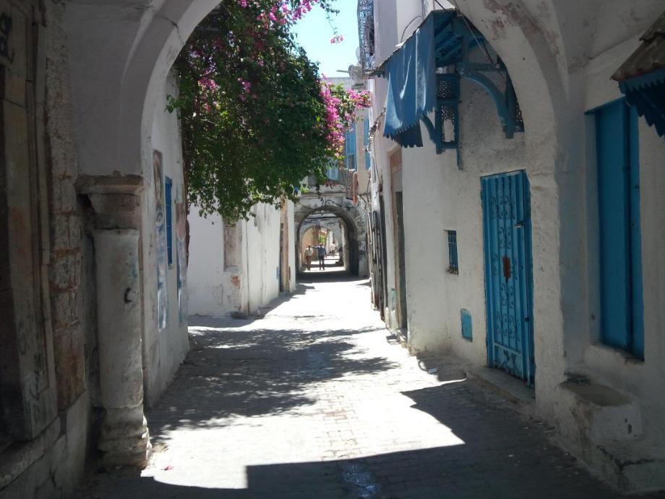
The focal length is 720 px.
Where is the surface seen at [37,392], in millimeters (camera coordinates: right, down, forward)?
(-1502, 732, 3792)

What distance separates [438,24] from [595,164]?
7.91ft

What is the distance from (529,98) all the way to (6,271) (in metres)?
3.59

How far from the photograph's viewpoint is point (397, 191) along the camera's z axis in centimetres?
1078

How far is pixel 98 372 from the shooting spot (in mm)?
4681

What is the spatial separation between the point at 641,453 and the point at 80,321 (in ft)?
10.9

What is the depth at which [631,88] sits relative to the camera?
3484mm

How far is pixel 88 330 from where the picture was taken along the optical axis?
464 centimetres

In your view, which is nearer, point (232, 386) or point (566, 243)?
point (566, 243)

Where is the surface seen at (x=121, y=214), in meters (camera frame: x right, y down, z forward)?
(-1.33, -0.22, 4.65)

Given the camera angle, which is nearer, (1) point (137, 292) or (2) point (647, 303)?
(2) point (647, 303)

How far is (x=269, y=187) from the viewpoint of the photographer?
10.8 metres

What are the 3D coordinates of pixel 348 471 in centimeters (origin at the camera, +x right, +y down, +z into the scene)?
(10, 137, 447)

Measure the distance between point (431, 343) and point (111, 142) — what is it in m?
5.38

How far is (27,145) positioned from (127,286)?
1166 millimetres

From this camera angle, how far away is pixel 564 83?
4.77 m

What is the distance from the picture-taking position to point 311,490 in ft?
13.6

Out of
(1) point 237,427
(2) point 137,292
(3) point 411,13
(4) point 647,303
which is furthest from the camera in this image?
(3) point 411,13

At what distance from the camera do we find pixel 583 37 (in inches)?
179

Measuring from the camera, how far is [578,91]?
185 inches

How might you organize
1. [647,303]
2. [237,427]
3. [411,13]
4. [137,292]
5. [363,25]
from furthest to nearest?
[363,25] → [411,13] → [237,427] → [137,292] → [647,303]

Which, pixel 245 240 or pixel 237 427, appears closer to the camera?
pixel 237 427

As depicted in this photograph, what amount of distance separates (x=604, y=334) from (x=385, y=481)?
177 centimetres
